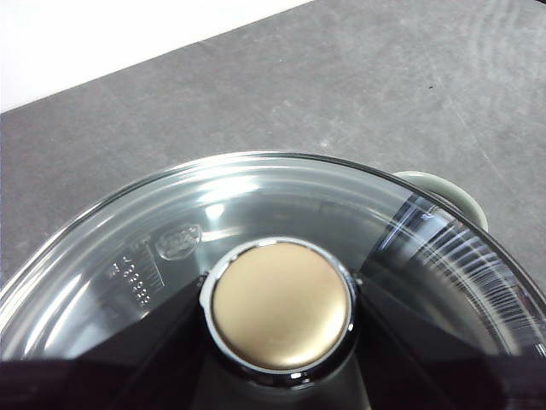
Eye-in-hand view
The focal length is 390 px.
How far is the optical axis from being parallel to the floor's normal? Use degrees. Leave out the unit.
39

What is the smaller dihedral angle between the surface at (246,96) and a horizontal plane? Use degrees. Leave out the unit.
0

